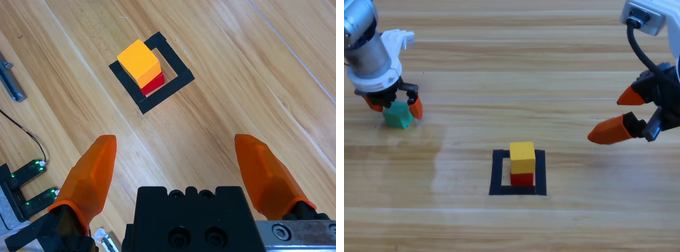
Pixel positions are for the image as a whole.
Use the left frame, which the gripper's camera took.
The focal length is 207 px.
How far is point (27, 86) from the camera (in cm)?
34.4
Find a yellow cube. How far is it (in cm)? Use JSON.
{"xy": [139, 63], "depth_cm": 25.7}
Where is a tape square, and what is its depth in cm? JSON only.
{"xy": [176, 67], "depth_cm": 33.7}
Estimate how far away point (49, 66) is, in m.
0.347
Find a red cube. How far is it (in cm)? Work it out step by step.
Location: (154, 83)
Edge pixels: (143, 94), (164, 76)
Size in the image = √((164 − 143)² + (94 − 76)²) = 28 px
Physical size ≈ 4.3 cm
Depth = focal length × physical size / size in the image = 207 × 4.3 / 28 = 31.8 cm
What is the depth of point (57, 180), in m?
0.325
